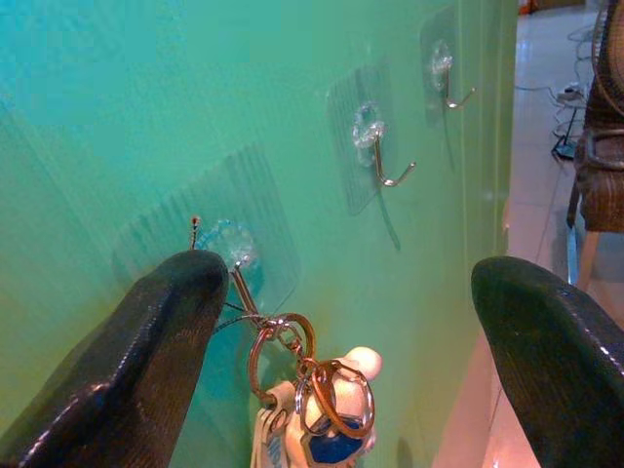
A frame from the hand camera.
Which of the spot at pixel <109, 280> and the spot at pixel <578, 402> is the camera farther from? That would be the spot at pixel <109, 280>.
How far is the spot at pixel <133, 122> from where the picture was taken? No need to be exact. About 0.09 m.
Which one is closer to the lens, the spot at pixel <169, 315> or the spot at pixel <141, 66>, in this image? I'd say the spot at pixel <169, 315>.
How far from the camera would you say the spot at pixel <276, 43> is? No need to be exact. About 0.13 m from the camera.
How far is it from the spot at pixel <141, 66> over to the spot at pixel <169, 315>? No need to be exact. roughly 0.06 m
